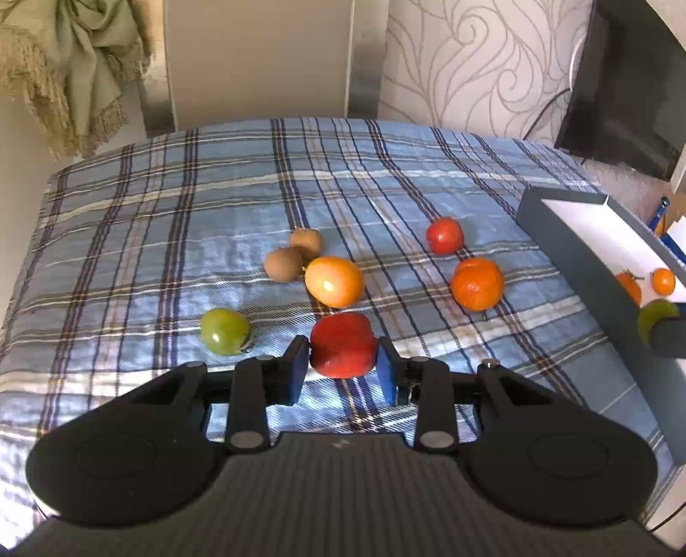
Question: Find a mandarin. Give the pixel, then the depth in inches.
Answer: column 477, row 283, 8 inches

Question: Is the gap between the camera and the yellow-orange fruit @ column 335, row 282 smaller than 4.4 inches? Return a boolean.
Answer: false

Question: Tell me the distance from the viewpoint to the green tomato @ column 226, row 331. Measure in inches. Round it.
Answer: Looking through the camera, the green tomato @ column 226, row 331 is about 7 inches away.

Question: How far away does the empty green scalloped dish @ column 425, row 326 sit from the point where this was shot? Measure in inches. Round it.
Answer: The camera can't see the empty green scalloped dish from here.

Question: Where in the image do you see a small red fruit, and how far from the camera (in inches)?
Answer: column 445, row 234, 10 inches

